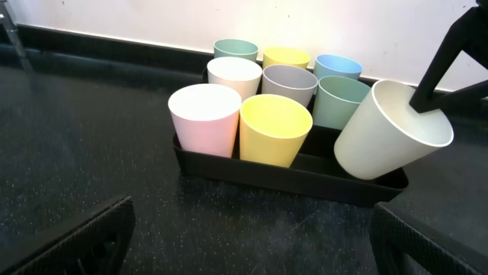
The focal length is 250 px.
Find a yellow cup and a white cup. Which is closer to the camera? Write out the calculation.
Yellow cup: pixel (275, 123), depth ≈ 30.0 cm
White cup: pixel (390, 134), depth ≈ 21.2 cm
Compare the depths: 21.2 < 30.0
Closer: white cup
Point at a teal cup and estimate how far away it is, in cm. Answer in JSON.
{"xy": [343, 92], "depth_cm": 35.4}
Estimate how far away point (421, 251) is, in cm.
6.3
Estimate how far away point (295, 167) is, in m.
0.322
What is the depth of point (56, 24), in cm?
51.5
